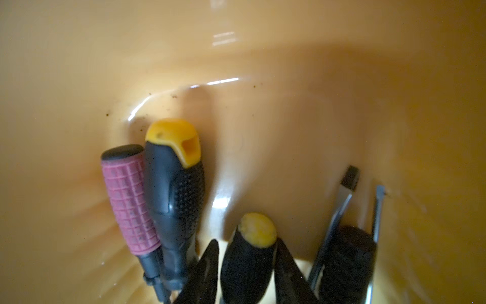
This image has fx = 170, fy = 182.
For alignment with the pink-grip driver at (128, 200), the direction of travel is left.
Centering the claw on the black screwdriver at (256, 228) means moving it 0.6 cm right and 1.9 cm up.
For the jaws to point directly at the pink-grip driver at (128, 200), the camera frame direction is up.
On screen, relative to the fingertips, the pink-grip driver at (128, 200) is higher.
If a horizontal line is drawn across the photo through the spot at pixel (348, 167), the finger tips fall below it.
